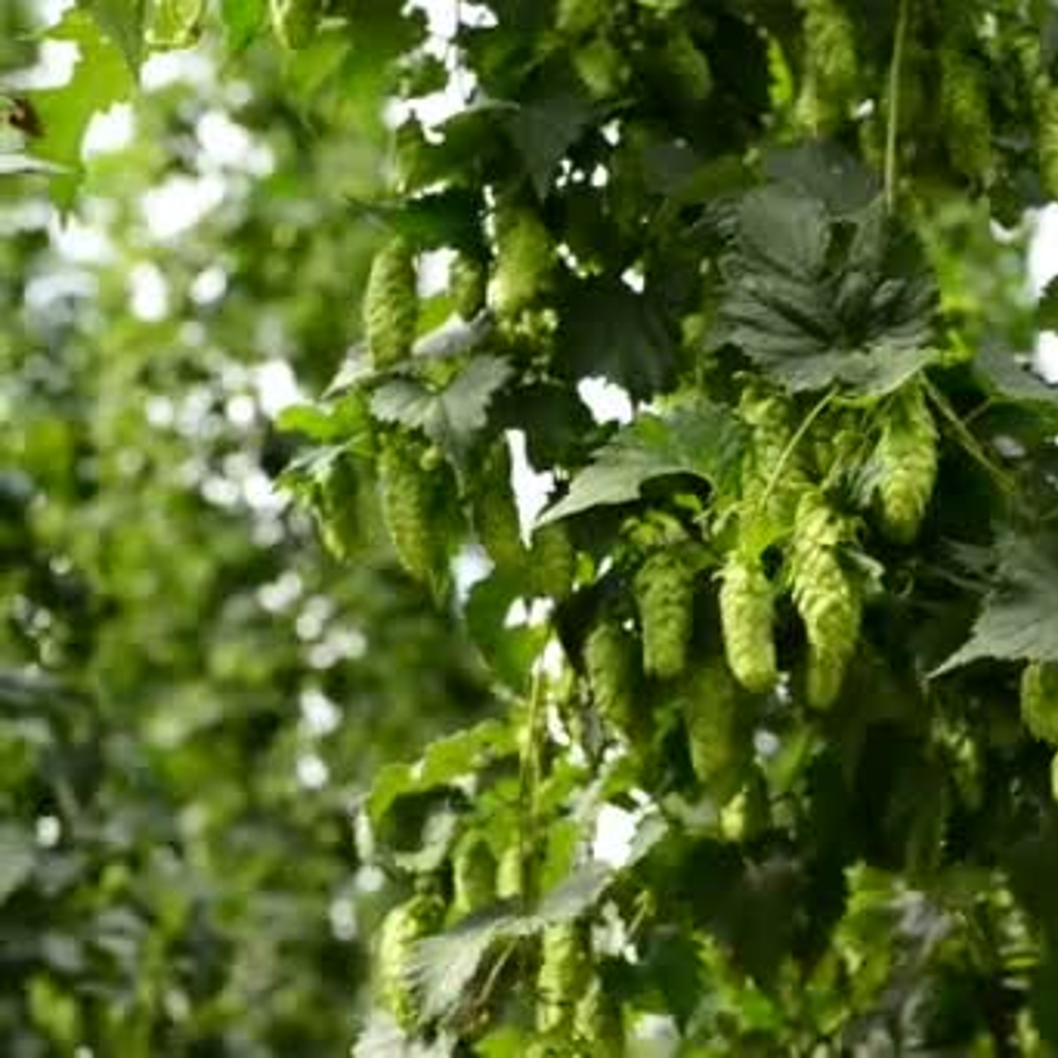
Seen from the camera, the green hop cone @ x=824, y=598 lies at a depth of 1.08 m.
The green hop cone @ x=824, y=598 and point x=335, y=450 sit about 0.22 m from each other.
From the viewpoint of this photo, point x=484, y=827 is 1.30 m away.
